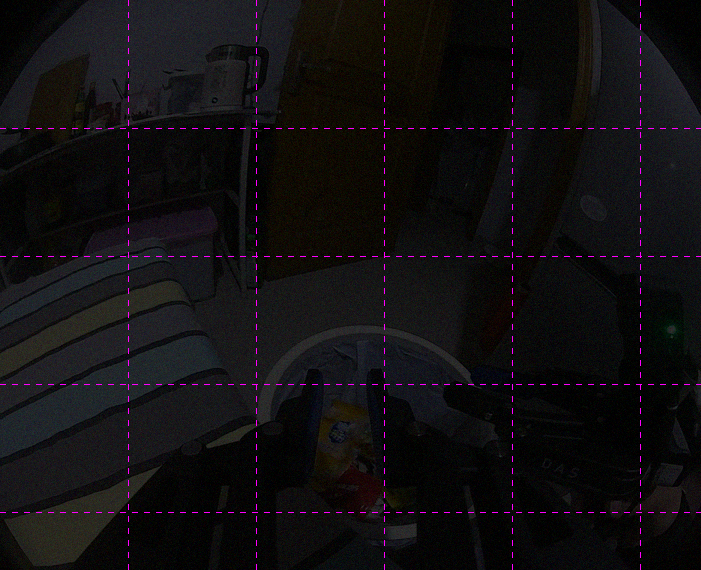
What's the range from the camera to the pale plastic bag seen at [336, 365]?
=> 33.6 cm.
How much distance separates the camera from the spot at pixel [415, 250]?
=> 179.5 cm.
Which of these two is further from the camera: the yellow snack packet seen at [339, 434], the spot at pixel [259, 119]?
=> The spot at pixel [259, 119].
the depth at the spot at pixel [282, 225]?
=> 104.7 cm.
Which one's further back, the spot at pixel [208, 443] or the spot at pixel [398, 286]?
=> The spot at pixel [398, 286].
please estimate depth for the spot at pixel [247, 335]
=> 91.5 cm.
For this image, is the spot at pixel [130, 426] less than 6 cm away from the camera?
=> No.
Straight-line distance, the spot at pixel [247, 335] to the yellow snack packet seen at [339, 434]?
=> 69.3 cm.
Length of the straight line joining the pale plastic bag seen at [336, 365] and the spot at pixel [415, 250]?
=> 160.6 cm.
